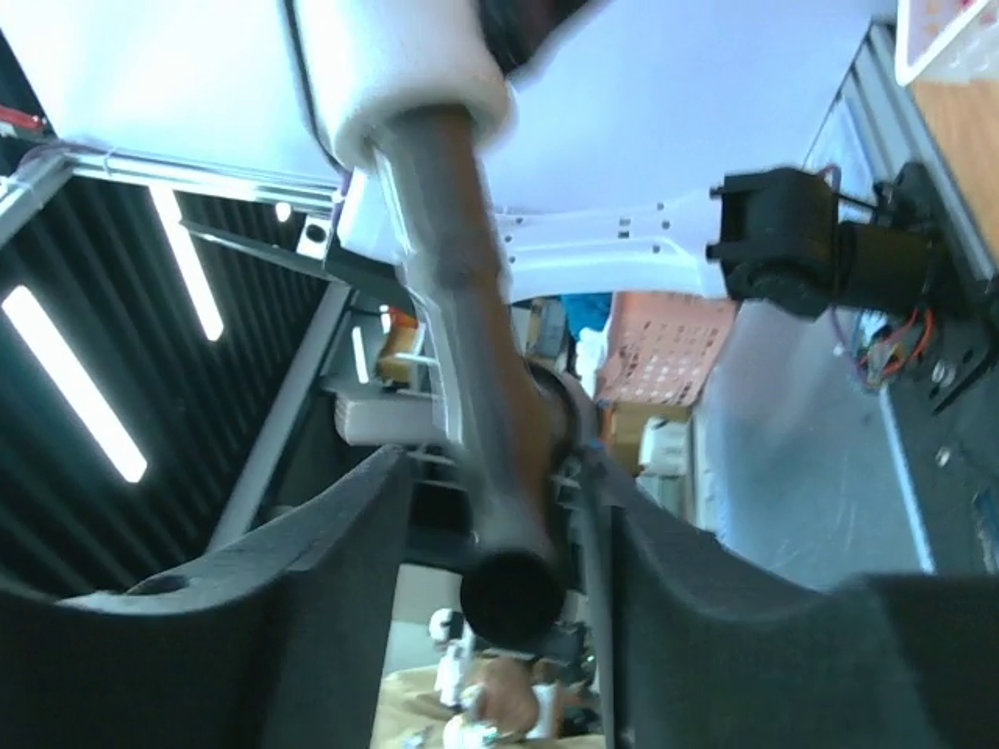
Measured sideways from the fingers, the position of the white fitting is 0.6 inches left.
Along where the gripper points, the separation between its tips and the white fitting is 1.3 inches.
